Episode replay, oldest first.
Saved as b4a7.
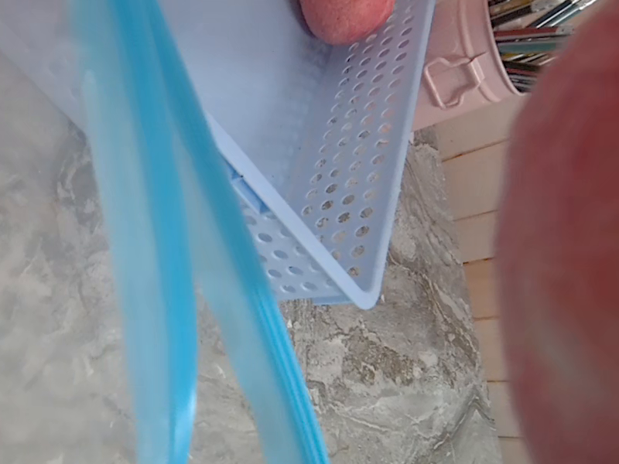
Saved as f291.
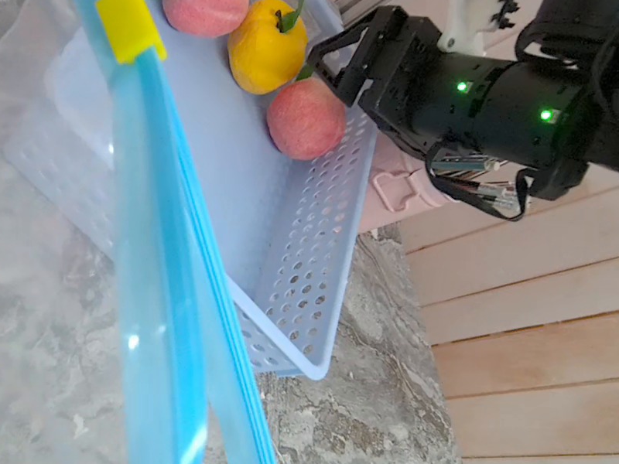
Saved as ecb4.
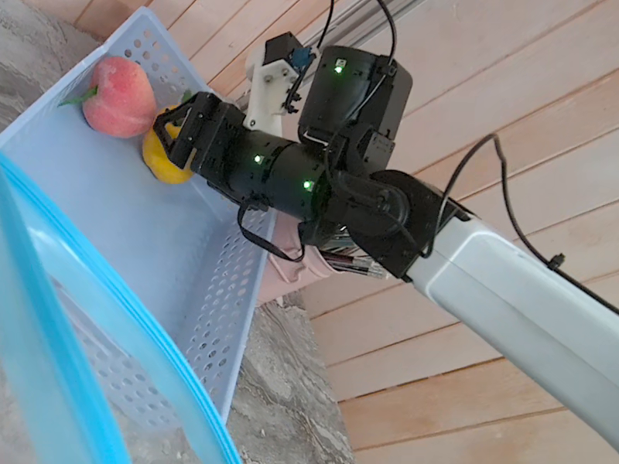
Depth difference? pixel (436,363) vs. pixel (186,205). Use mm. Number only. 123
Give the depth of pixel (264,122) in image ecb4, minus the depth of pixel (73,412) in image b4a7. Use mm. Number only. 254
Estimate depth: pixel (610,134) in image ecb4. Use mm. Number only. 682
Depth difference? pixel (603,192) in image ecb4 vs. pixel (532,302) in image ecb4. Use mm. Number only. 298
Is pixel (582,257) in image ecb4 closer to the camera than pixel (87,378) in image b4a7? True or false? false
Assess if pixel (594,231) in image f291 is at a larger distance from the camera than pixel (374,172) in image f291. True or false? true
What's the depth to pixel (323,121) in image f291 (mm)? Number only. 509
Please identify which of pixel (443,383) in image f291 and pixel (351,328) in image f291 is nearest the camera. pixel (351,328) in image f291
